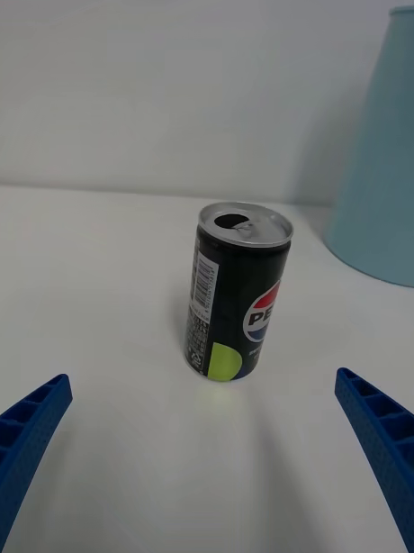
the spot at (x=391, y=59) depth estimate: 298 mm
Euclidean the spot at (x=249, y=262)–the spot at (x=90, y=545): 143 mm
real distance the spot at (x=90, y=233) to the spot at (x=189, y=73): 219 mm
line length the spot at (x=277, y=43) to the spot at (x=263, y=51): 18 mm
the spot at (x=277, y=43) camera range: 402 mm
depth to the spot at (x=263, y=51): 405 mm
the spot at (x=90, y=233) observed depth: 381 mm
